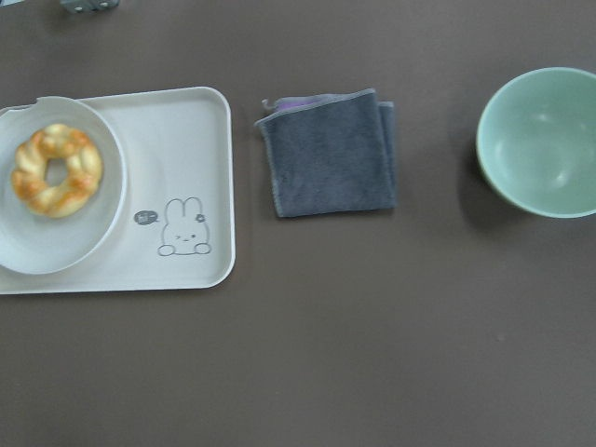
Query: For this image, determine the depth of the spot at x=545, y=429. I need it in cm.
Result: The depth is 39.2 cm.
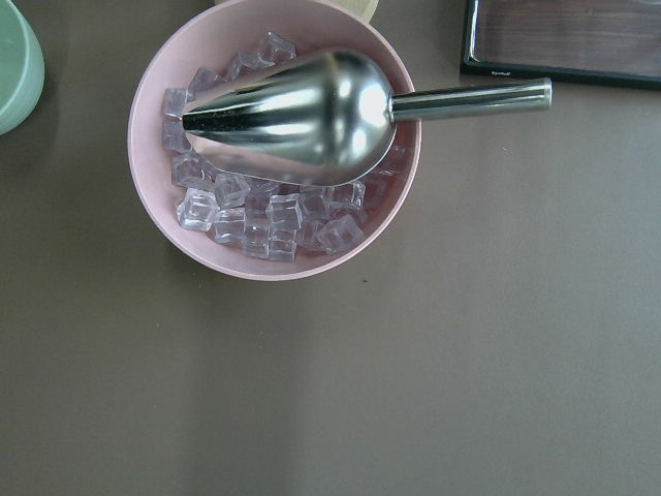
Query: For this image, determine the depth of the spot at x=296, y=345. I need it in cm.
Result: The depth is 40.0 cm.
